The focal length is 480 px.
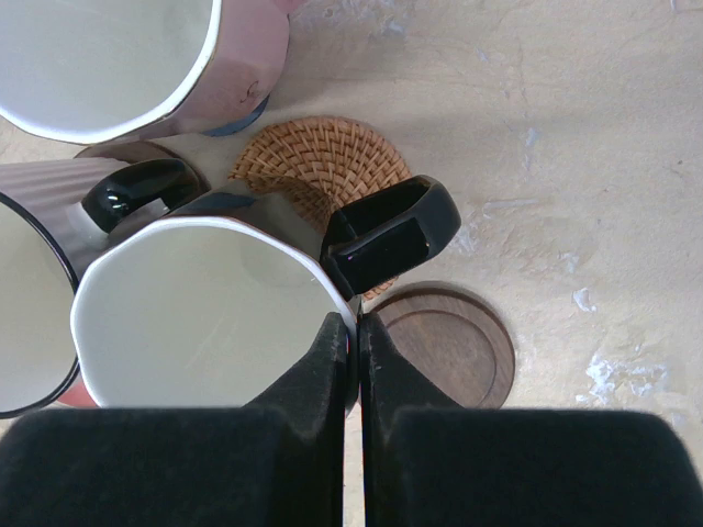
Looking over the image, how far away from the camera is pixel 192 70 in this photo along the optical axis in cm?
12.0

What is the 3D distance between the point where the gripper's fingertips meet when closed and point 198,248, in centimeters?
6.3

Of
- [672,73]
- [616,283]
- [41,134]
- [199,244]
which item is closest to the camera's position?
[41,134]

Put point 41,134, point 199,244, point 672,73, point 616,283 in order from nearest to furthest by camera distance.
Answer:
point 41,134, point 199,244, point 672,73, point 616,283

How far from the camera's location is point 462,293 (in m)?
0.248

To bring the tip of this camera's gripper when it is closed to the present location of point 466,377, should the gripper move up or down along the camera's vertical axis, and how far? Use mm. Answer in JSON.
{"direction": "down", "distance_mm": 44}

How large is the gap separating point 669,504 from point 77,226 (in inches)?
6.80

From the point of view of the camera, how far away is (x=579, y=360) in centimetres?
25.2

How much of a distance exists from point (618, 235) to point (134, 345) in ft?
0.719

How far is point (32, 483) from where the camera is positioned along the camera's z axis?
31 millimetres

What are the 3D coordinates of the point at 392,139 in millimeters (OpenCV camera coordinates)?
(20, -59, 230)

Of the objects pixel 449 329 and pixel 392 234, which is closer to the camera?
pixel 392 234

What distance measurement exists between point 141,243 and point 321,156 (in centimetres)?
11.4

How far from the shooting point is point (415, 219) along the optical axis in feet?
0.456

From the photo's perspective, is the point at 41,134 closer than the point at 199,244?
Yes

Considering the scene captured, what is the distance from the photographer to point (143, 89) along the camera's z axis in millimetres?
166

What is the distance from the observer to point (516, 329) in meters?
0.251

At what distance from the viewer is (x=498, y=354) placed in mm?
248

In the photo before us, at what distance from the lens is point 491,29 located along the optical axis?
212 mm

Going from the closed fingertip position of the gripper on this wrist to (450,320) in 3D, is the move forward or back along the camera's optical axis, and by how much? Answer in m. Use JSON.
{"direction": "forward", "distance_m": 0.098}

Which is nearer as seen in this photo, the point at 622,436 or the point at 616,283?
the point at 622,436

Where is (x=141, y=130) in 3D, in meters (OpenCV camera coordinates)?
(-0.056, -0.035, 0.128)

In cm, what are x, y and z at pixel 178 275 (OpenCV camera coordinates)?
(-6.0, 0.4, 16.5)

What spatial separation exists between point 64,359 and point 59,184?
0.206 ft

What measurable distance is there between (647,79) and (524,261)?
3.85 inches

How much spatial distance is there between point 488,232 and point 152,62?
0.550 feet

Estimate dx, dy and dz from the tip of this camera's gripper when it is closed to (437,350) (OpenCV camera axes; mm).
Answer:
(45, 29, 103)
